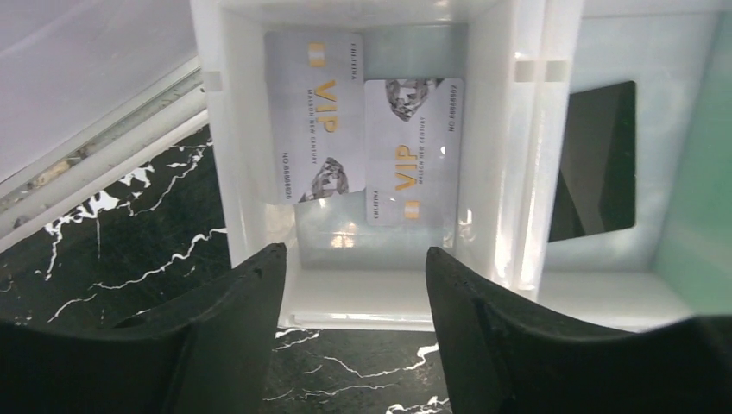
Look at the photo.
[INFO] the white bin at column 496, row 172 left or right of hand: right
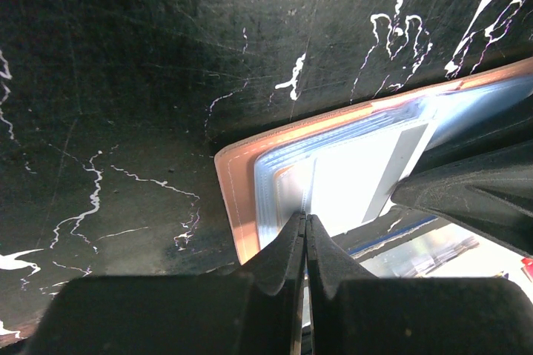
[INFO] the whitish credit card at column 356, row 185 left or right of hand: right
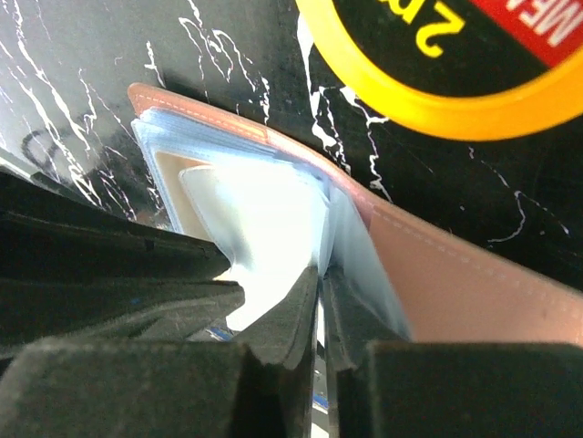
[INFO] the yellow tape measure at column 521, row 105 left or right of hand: right
